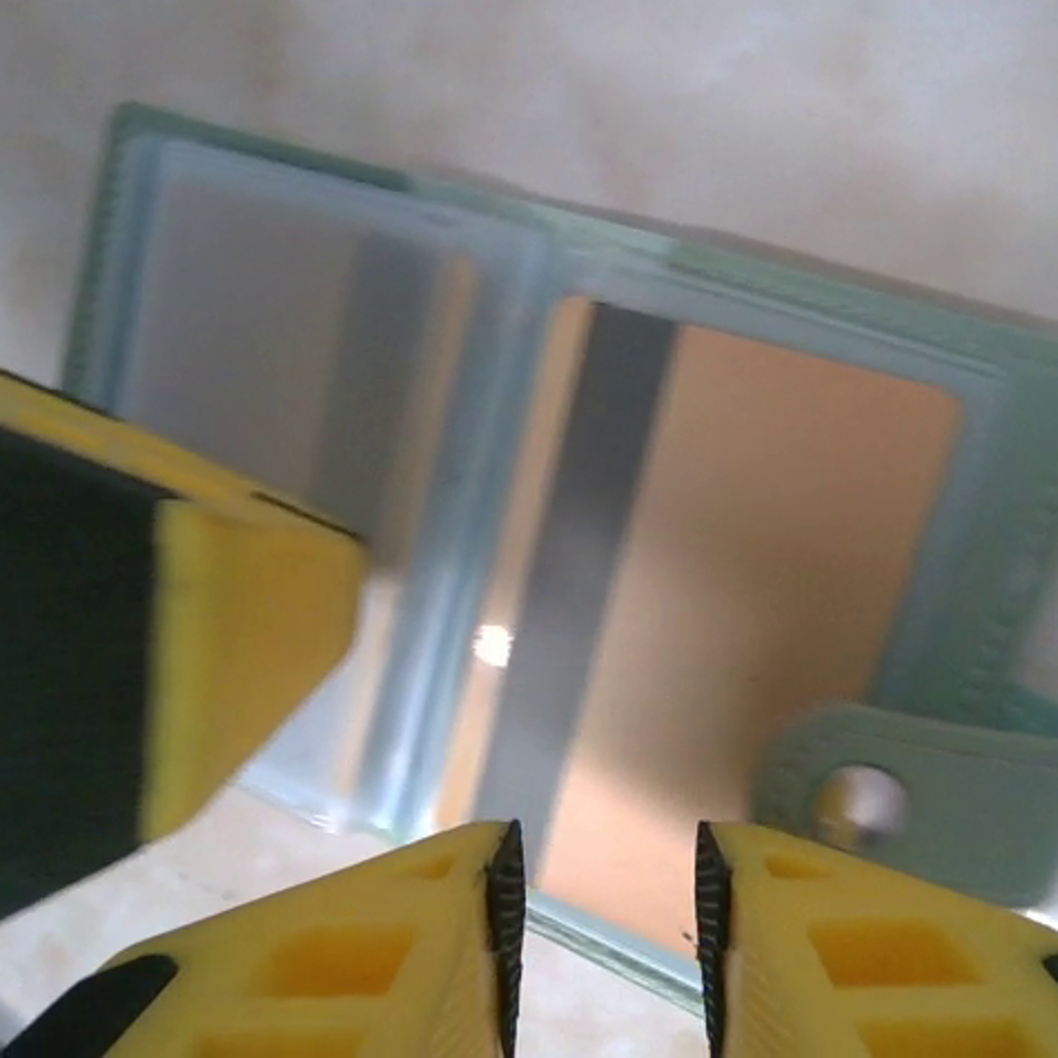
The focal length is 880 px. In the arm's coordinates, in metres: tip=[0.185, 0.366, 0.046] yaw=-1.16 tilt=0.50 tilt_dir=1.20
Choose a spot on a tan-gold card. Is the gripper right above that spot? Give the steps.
Tan-gold card: at (785, 569)
Going straight down, the gripper lands at: (699, 753)
Offset right in the picture ≈ 0.012 m
Offset up in the picture ≈ 0.028 m
Picture right, in the arm's axes = (cos(yaw), sin(yaw)) = (cos(-1.16), sin(-1.16)) = (0.399, -0.917)
Picture up, in the arm's axes = (-sin(yaw), cos(yaw)) = (0.917, 0.399)
Move = offset right * picture right + offset up * picture up = 0.012 * (0.399, -0.917) + 0.028 * (0.917, 0.399) = (0.030, 0.000) m
Goal = tip + move = (0.185, 0.366) + (0.030, 0.000) = (0.215, 0.366) m
Length of the move = sqrt(0.030^2 + 0.000^2) = 0.030 m
Lined up (within 0.02 m)? 0.030 >= 0.02, so no
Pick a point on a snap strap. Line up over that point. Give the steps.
Snap strap: at (941, 769)
Going straight down, the gripper lands at: (699, 753)
Offset right in the picture ≈ 0.033 m
Offset up in the picture ≈ 0.003 m
Picture right, in the arm's axes = (cos(yaw), sin(yaw)) = (cos(-1.16), sin(-1.16)) = (0.399, -0.917)
Picture up, in the arm's axes = (-sin(yaw), cos(yaw)) = (0.917, 0.399)
Move = offset right * picture right + offset up * picture up = 0.033 * (0.399, -0.917) + 0.003 * (0.917, 0.399) = (0.016, -0.029) m
Goal = tip + move = (0.185, 0.366) + (0.016, -0.029) = (0.201, 0.337) m
Length of the move = sqrt(0.016^2 + (-0.029)^2) = 0.033 m
Lined up before moving (within 0.02 m)? 0.033 >= 0.02, so no
